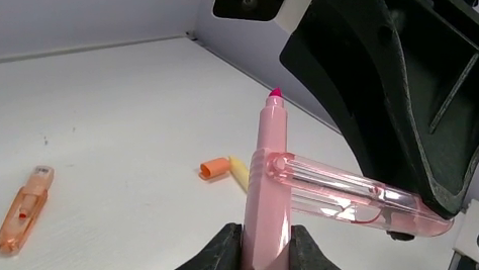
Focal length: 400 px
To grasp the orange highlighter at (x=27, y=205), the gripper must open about 3 centimetres.
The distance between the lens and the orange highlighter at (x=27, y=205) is 40 centimetres.
